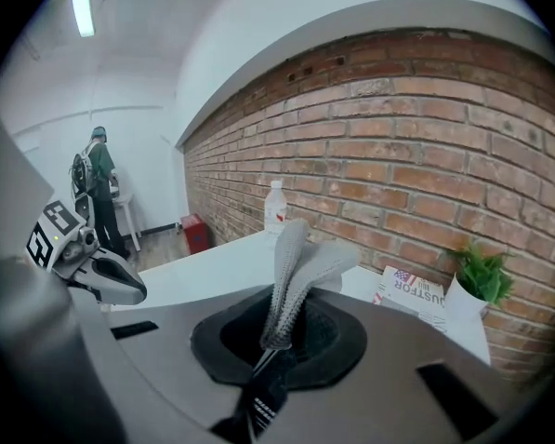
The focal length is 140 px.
(1) Compute the norm of the vector from the surface at x=215, y=279 to the surface at x=230, y=212. In centimeters, please.
Solution: Roughly 67.8 cm
(2) I'd like the distance from the camera to the surface at x=240, y=188. In centimeters, please.
Solution: Roughly 78.8 cm
(3) How far back from the lens is the surface at x=244, y=303 in centimeters?
Solution: Roughly 7.4 cm
(4) Out of the surface at x=215, y=279 and the surface at x=268, y=264, which is closer in?
Solution: The surface at x=215, y=279
(5) depth of the surface at x=205, y=221
In centimeters, please.
Solution: Roughly 152.2 cm
(6) Which is farther from the spot the photo was taken from, the surface at x=230, y=212 or the surface at x=244, y=150?
Solution: The surface at x=230, y=212
(7) Next, the distance between the surface at x=244, y=303 and the surface at x=240, y=188. In centimeters, please.
Solution: Roughly 77.9 cm
